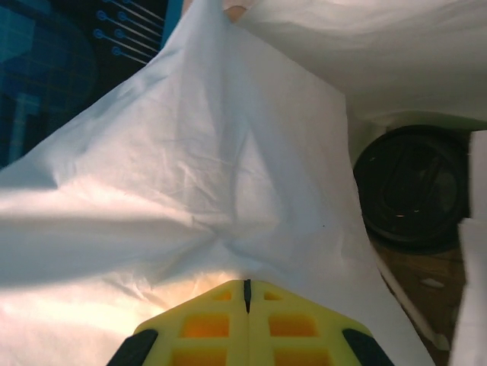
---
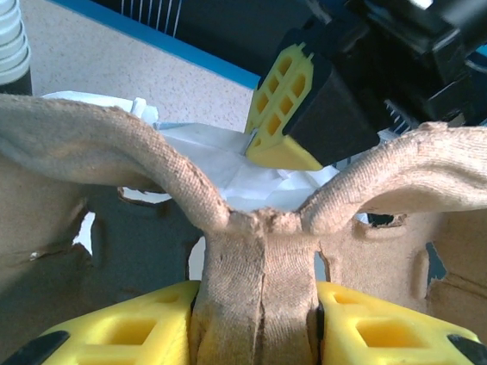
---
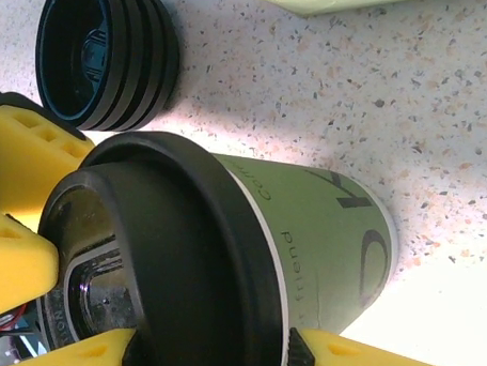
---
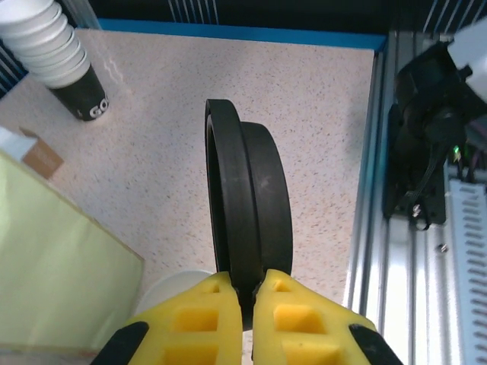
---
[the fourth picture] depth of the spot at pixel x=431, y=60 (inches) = 11.8
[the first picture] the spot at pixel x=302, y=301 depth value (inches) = 3.0
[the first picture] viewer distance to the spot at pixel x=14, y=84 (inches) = 20.3
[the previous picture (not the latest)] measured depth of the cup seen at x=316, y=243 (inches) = 4.5
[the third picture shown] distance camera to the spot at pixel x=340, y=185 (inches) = 6.2
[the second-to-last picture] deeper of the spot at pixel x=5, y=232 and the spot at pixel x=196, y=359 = spot at pixel x=5, y=232
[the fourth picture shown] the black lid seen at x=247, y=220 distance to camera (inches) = 3.1
